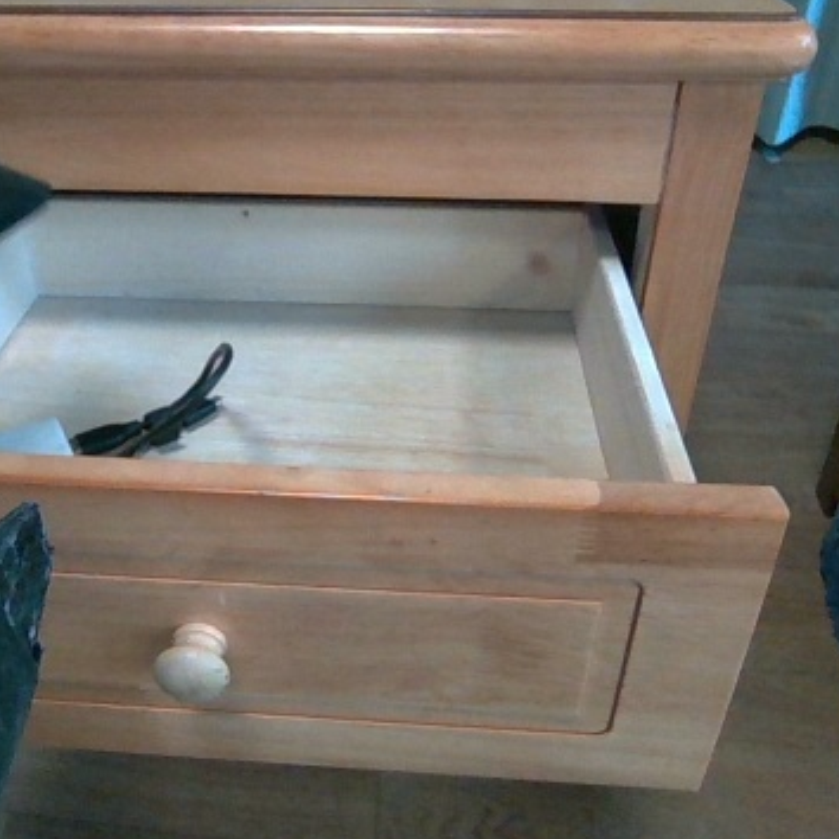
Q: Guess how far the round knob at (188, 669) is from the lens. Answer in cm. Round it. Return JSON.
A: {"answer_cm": 31}
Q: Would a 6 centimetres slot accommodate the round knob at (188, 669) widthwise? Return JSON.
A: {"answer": true}
